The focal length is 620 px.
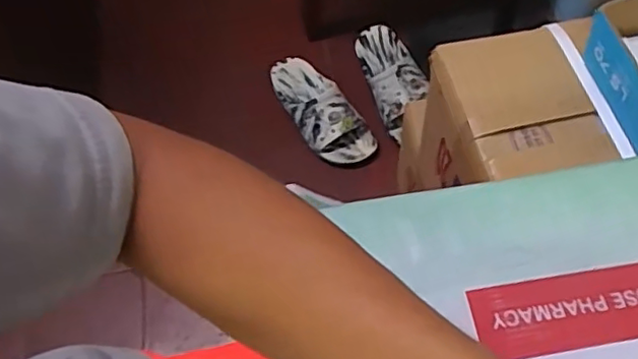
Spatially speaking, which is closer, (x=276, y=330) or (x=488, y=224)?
(x=276, y=330)

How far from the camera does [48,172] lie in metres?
0.268

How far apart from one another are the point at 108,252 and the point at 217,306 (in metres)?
0.055

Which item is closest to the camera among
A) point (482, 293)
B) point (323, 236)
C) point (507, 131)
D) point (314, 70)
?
point (323, 236)

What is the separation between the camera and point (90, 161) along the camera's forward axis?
284 mm

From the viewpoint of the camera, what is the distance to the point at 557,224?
380mm

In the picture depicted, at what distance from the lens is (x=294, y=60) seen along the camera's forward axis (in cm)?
131.4

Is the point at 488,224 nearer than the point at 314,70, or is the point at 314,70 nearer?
the point at 488,224

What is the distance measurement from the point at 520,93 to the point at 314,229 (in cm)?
43.1

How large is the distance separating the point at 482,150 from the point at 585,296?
0.284 meters

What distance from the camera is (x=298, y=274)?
268 millimetres

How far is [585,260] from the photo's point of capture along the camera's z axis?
365 mm

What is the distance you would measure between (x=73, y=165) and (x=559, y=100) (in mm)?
491

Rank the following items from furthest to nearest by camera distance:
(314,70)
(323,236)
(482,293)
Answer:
1. (314,70)
2. (482,293)
3. (323,236)

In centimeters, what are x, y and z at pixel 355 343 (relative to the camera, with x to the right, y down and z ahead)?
(1.5, 6.8, 25.8)

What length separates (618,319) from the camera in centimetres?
34.7

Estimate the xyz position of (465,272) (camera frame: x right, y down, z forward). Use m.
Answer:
(0.087, 0.055, 0.365)

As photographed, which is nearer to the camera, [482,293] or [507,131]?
[482,293]

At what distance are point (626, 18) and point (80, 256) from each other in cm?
55.6

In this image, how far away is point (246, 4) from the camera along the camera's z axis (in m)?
1.773

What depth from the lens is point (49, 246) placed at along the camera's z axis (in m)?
0.267

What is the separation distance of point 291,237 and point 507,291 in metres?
0.153

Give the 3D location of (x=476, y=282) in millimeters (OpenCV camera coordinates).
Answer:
(93, 60, 362)
